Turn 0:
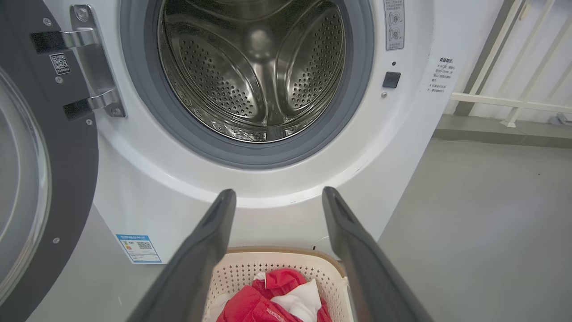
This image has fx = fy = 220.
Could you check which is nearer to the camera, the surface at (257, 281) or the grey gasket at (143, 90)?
grey gasket at (143, 90)
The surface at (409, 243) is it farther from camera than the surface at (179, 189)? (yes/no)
Yes.
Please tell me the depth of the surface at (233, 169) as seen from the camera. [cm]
40.1
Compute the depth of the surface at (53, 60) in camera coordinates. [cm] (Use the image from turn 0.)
20.6
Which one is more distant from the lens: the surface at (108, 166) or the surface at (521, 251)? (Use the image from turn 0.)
surface at (521, 251)
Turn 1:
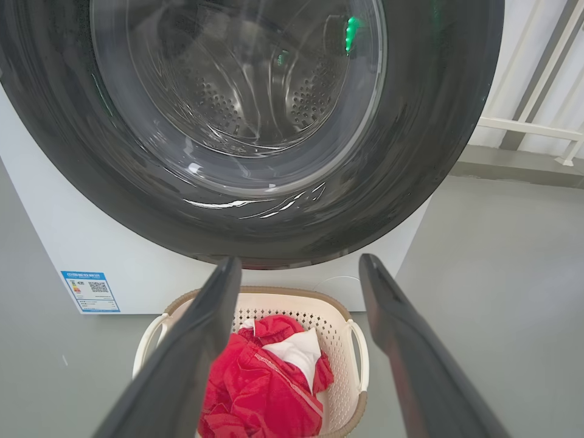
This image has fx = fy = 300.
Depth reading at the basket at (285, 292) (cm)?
49.5
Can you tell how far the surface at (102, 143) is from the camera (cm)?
37.0
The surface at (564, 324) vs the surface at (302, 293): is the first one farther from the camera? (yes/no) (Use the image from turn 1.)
Yes.
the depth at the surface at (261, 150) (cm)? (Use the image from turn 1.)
43.8
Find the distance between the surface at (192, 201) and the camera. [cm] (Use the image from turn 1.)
43.1
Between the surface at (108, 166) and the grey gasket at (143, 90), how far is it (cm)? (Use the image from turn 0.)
14.4
